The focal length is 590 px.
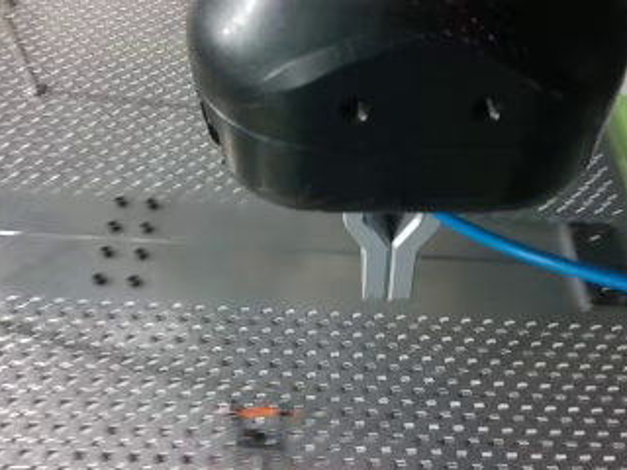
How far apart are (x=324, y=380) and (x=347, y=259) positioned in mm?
127

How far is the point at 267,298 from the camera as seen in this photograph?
0.539 meters

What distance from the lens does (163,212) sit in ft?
1.946

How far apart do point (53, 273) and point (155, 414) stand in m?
0.170

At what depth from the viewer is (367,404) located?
481 mm

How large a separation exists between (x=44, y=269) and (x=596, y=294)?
0.510m

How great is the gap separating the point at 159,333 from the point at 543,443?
329mm

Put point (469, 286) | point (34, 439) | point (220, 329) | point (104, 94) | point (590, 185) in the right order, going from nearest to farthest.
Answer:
point (34, 439) < point (220, 329) < point (469, 286) < point (590, 185) < point (104, 94)

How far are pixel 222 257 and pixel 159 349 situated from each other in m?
0.105

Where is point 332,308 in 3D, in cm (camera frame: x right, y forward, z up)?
(1.7, 53.6, -6.6)

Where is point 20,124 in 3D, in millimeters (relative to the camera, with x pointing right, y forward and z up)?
(-312, 655, 118)

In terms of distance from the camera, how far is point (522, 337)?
20.65 inches

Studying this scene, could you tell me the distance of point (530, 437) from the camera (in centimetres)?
46.9

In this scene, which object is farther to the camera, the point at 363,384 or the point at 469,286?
the point at 469,286

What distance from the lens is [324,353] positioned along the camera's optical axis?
509mm

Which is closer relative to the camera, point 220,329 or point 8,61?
point 220,329

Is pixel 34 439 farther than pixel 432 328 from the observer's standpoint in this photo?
No

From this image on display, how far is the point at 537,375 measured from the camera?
503mm

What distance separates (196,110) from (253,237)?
0.623 ft

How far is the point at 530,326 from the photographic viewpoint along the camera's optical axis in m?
0.533

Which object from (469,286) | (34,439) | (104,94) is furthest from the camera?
(104,94)

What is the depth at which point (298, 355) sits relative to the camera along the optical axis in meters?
0.506

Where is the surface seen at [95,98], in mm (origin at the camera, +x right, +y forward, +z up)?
(-244, 685, 152)
